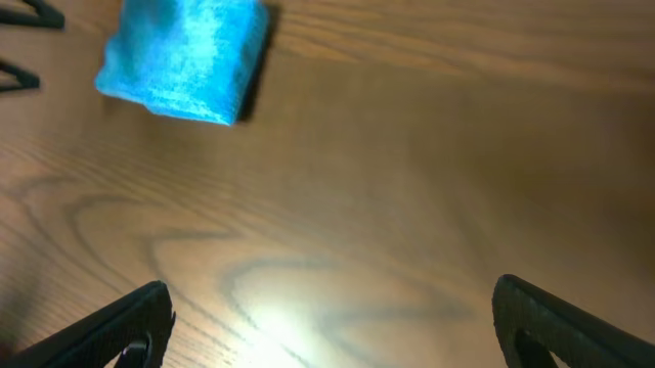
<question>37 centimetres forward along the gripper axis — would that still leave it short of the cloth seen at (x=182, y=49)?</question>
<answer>Nope</answer>
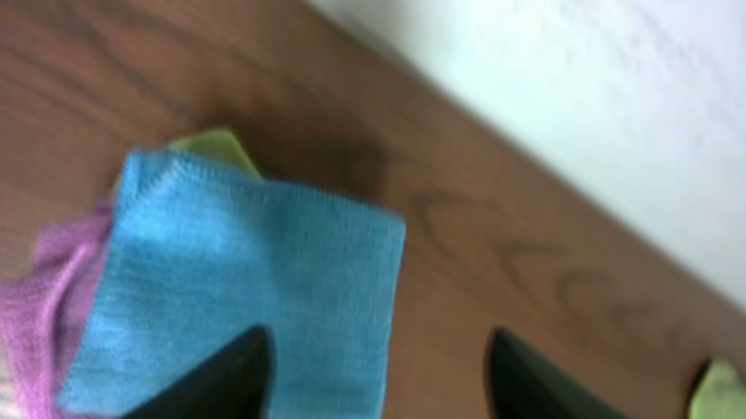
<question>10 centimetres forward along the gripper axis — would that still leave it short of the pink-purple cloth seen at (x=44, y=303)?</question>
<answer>Nope</answer>
